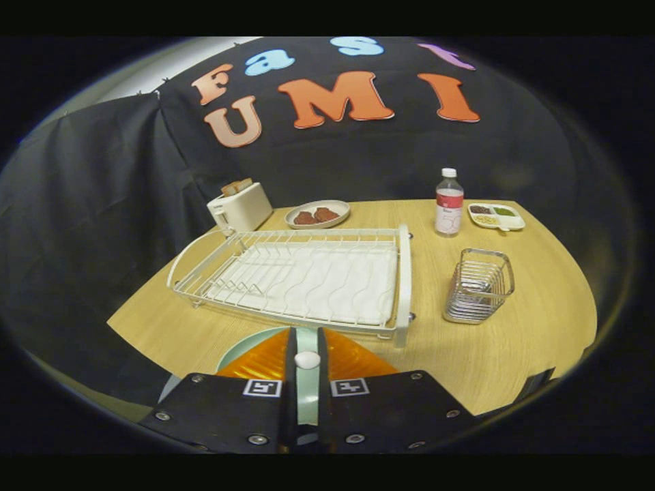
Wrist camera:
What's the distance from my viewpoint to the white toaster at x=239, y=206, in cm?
67.8 cm
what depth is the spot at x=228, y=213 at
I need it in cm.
68.5 cm
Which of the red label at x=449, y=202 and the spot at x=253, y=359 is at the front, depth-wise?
the spot at x=253, y=359
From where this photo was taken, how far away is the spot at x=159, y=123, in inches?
31.2 in
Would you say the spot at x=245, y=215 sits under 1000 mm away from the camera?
yep
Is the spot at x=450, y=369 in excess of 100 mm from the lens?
yep
